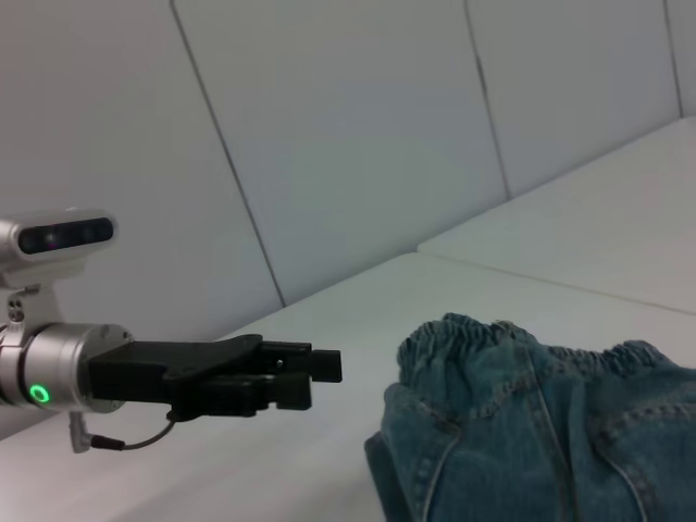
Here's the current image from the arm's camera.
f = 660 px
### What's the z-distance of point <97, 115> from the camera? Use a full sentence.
Measured from the camera, point <97, 115> is 734 mm away.

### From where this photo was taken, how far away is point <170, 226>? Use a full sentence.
In camera coordinates, point <170, 226> has a depth of 794 mm.

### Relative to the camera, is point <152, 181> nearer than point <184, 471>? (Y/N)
N

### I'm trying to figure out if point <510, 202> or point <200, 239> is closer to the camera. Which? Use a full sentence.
Of point <200, 239> and point <510, 202>, the one nearer the lens is point <200, 239>.

